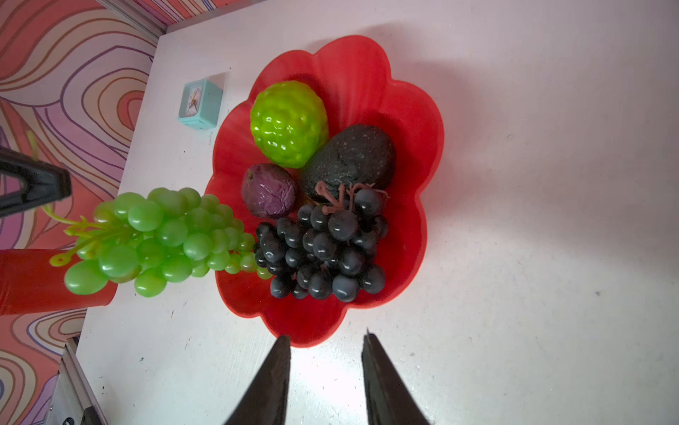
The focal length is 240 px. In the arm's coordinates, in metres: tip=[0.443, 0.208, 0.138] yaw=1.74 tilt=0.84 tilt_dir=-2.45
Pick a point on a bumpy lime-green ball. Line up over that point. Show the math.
Bumpy lime-green ball: pixel (289, 122)
Where the gripper would land: (402, 309)
Error right in the picture: about -0.074 m
Error up in the picture: about 0.150 m
Picture right, in the arm's axes = (cos(yaw), sin(yaw)) = (cos(1.74), sin(1.74)) = (-0.168, 0.986)
Picture up, in the arm's axes = (-sin(yaw), cos(yaw)) = (-0.986, -0.168)
Move = error right * picture right + error up * picture up = -0.074 * (-0.168, 0.986) + 0.150 * (-0.986, -0.168) = (-0.135, -0.098) m
New position = tip + move = (0.443, 0.208) + (-0.135, -0.098) = (0.308, 0.110) m
Length of the move = sqrt((-0.135)^2 + (-0.098)^2) = 0.167 m
Already lined up (within 0.02 m)? 0.167 >= 0.02, so no
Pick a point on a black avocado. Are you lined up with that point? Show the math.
Black avocado: pixel (349, 157)
Where the gripper would land: (402, 309)
Error right in the picture: about -0.022 m
Error up in the picture: about 0.111 m
Picture right, in the arm's axes = (cos(yaw), sin(yaw)) = (cos(1.74), sin(1.74)) = (-0.168, 0.986)
Picture up, in the arm's axes = (-sin(yaw), cos(yaw)) = (-0.986, -0.168)
Move = error right * picture right + error up * picture up = -0.022 * (-0.168, 0.986) + 0.111 * (-0.986, -0.168) = (-0.106, -0.040) m
New position = tip + move = (0.443, 0.208) + (-0.106, -0.040) = (0.337, 0.168) m
Length of the move = sqrt((-0.106)^2 + (-0.040)^2) = 0.113 m
Lined up (within 0.02 m)? 0.113 >= 0.02, so no
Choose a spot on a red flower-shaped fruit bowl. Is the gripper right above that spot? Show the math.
Red flower-shaped fruit bowl: pixel (414, 147)
Where the gripper would land: (402, 309)
Error right in the picture: about 0.026 m
Error up in the picture: about 0.115 m
Picture right, in the arm's axes = (cos(yaw), sin(yaw)) = (cos(1.74), sin(1.74)) = (-0.168, 0.986)
Picture up, in the arm's axes = (-sin(yaw), cos(yaw)) = (-0.986, -0.168)
Move = error right * picture right + error up * picture up = 0.026 * (-0.168, 0.986) + 0.115 * (-0.986, -0.168) = (-0.118, 0.006) m
New position = tip + move = (0.443, 0.208) + (-0.118, 0.006) = (0.325, 0.214) m
Length of the move = sqrt((-0.118)^2 + 0.006^2) = 0.118 m
Lined up (within 0.02 m)? 0.118 >= 0.02, so no
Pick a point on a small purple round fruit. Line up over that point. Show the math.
Small purple round fruit: pixel (269, 191)
Where the gripper would land: (402, 309)
Error right in the picture: about -0.110 m
Error up in the picture: about 0.100 m
Picture right, in the arm's axes = (cos(yaw), sin(yaw)) = (cos(1.74), sin(1.74)) = (-0.168, 0.986)
Picture up, in the arm's axes = (-sin(yaw), cos(yaw)) = (-0.986, -0.168)
Move = error right * picture right + error up * picture up = -0.110 * (-0.168, 0.986) + 0.100 * (-0.986, -0.168) = (-0.080, -0.125) m
New position = tip + move = (0.443, 0.208) + (-0.080, -0.125) = (0.363, 0.083) m
Length of the move = sqrt((-0.080)^2 + (-0.125)^2) = 0.148 m
Already lined up (within 0.02 m)? 0.148 >= 0.02, so no
